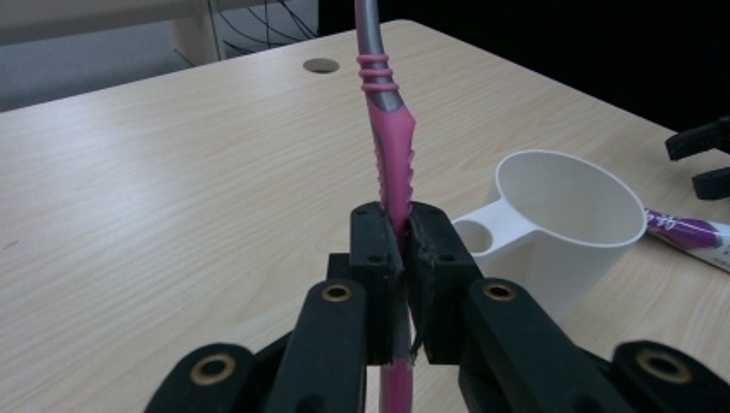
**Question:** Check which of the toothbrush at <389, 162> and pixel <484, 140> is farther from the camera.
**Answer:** Pixel <484, 140> is more distant.

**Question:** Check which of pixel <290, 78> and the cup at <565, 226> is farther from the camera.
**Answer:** Pixel <290, 78> is more distant.

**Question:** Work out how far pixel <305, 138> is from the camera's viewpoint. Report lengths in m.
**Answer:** It's roughly 0.377 metres from the lens.

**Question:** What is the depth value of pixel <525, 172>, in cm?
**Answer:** Roughly 22.1 centimetres.

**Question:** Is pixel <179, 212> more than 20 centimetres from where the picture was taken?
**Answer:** yes

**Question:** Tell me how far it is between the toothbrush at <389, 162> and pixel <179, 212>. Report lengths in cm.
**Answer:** It's about 24.7 centimetres.

